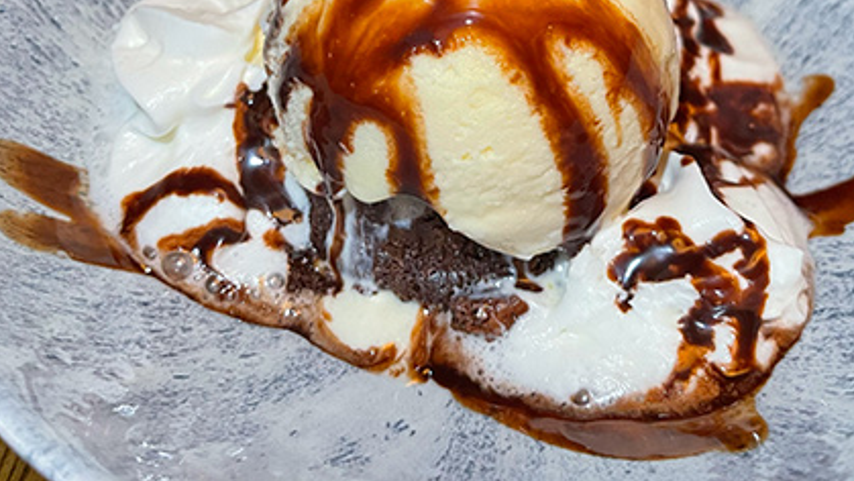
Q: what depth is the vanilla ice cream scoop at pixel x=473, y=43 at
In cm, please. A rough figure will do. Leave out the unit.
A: 22
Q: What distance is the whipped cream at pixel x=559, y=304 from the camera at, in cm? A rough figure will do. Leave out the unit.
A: 24
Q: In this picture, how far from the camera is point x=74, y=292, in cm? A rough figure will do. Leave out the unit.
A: 23
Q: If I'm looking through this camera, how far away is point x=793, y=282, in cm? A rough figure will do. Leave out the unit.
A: 24
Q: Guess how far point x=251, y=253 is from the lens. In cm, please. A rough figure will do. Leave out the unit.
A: 25
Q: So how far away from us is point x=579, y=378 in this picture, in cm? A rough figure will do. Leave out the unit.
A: 23
